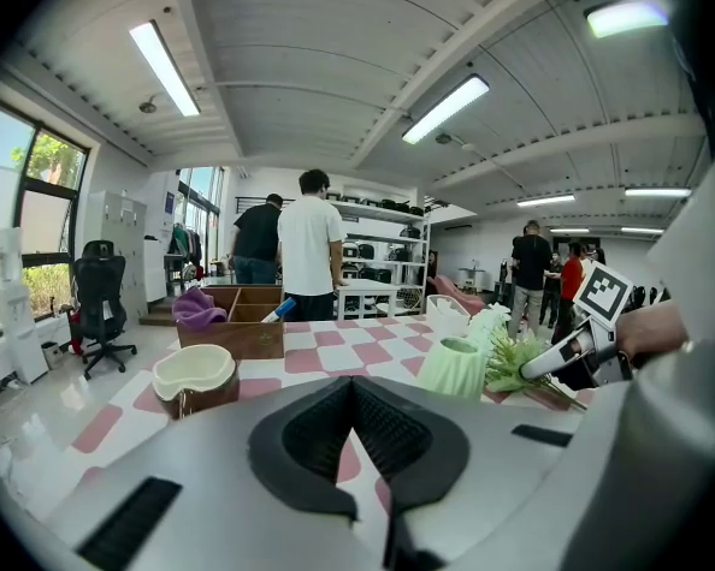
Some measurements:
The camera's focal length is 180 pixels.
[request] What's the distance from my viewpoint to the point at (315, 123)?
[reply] about 1.97m
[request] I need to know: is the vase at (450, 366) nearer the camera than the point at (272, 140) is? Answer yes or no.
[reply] yes
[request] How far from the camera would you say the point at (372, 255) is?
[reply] about 3.01m
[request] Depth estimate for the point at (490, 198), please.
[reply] about 3.89m
